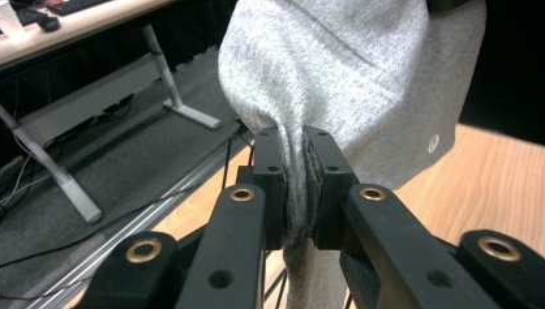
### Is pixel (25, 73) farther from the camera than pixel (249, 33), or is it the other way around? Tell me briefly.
Pixel (25, 73) is further.

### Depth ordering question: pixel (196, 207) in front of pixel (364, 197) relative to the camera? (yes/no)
no

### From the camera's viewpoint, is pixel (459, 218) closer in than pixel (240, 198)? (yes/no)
no

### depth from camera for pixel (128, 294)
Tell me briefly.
It's roughly 4.9 cm from the lens.

